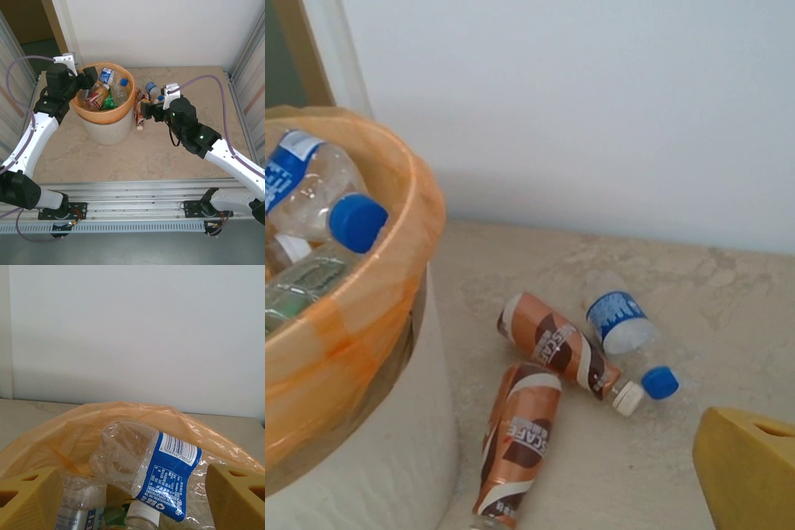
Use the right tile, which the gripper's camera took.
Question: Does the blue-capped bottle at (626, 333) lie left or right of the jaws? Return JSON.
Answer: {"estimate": "right"}

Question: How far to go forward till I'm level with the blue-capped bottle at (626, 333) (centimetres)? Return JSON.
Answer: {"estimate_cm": 31}

